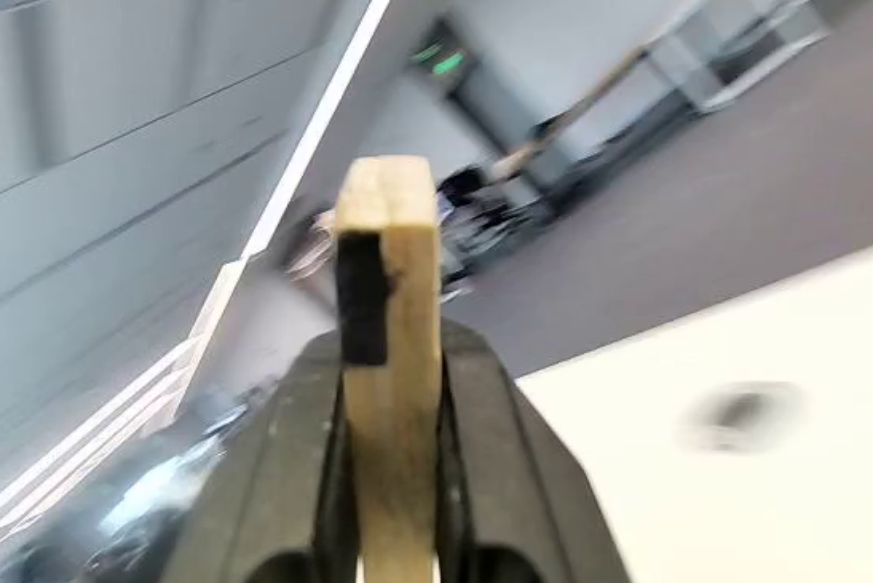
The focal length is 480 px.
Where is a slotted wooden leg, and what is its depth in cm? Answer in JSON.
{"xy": [398, 491], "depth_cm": 7.3}
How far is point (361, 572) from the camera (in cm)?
8.0
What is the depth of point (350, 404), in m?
0.067
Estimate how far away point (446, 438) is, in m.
0.068
